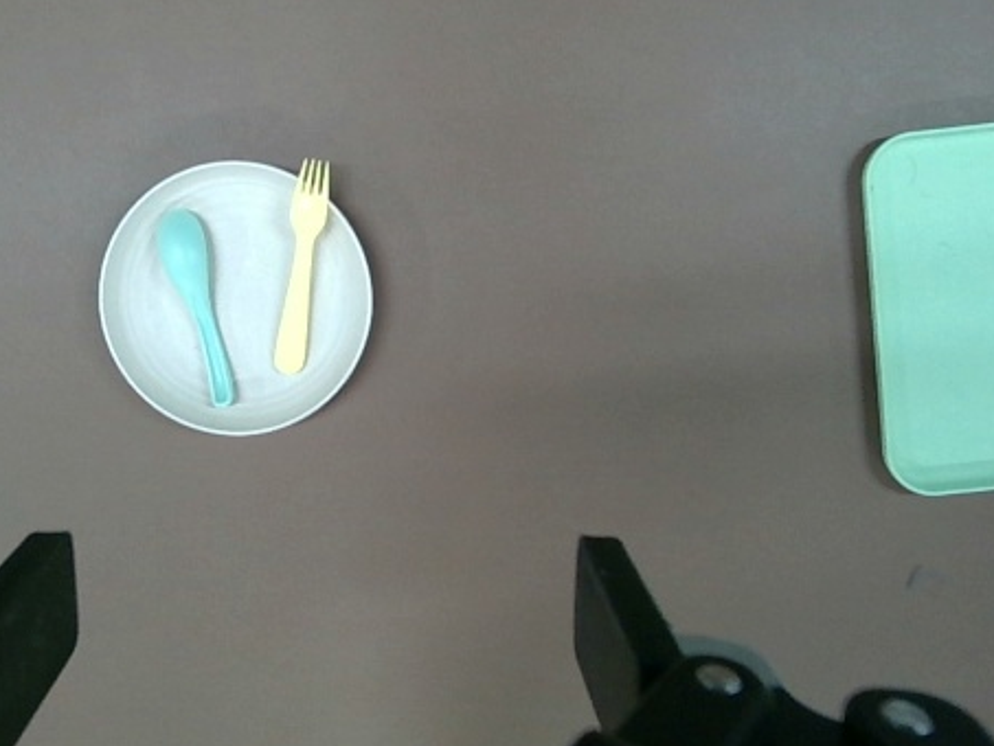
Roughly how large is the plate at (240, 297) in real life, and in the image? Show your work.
Real size ~ 20.2 cm
Edges: (235, 161), (235, 435)
Size in pixels = 435 - 161 = 274 px
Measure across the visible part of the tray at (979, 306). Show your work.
Real size ~ 26.7 cm
Edges: (968, 126), (968, 492)
Size in pixels = 492 - 126 = 366 px
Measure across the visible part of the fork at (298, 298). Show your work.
Real size ~ 15.7 cm
Edges: (287, 374), (318, 161)
Size in pixels = sqrt((318 - 287)**2 + (374 - 161)**2) = 215 px
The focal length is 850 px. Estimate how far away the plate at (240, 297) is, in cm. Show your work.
Depth = focal length * real size / size in pixels = 850 * 20.2 / 274 = 62.7 cm
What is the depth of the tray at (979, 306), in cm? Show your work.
Depth = focal length * real size / size in pixels = 850 * 26.7 / 366 = 62.0 cm
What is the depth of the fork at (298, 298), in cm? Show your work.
Depth = focal length * real size / size in pixels = 850 * 15.7 / 215 = 62.1 cm
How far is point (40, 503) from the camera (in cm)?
64.8
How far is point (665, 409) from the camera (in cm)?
62.8
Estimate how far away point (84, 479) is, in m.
0.647
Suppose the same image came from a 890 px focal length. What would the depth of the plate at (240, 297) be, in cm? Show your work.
Depth = focal length * real size / size in pixels = 890 * 20.2 / 274 = 65.6 cm
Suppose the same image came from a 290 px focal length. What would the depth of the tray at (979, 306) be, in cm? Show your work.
Depth = focal length * real size / size in pixels = 290 * 26.7 / 366 = 21.2 cm
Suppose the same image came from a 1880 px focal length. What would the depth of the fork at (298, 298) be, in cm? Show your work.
Depth = focal length * real size / size in pixels = 1880 * 15.7 / 215 = 137.3 cm
